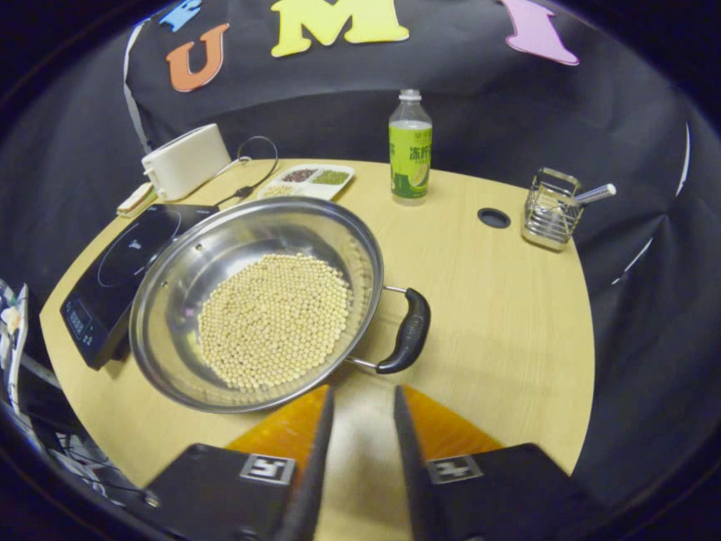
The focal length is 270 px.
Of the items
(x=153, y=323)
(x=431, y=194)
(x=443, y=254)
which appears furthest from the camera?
(x=431, y=194)

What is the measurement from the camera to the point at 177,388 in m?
0.167

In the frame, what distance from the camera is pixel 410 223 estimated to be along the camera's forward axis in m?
0.395

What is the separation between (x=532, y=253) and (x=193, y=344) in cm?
46.5

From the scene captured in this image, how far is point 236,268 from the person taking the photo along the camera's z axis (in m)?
0.320

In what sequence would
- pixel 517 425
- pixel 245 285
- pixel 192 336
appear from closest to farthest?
pixel 517 425 < pixel 192 336 < pixel 245 285

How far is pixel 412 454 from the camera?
7.5 cm

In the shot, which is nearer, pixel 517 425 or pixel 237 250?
pixel 517 425

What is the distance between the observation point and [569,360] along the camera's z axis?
8.38 inches

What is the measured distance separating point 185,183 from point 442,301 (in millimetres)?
652

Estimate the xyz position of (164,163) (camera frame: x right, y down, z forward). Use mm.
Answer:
(-460, -298, 453)

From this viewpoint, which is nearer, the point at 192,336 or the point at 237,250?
the point at 192,336

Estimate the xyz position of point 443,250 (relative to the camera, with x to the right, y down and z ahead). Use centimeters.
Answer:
(11.4, -3.2, 34.8)

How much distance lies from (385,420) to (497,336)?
15.3 centimetres

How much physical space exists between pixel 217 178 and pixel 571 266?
2.648 ft

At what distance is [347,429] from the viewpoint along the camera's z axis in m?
0.199

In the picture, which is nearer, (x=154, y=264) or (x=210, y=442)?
(x=210, y=442)

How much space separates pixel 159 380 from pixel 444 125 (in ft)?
2.333

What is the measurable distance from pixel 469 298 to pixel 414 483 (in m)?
0.259

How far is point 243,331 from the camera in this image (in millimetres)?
262

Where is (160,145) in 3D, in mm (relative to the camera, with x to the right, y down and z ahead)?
(-818, -606, 743)

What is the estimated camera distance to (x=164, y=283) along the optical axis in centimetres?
25.5

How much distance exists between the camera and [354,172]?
1.637 feet
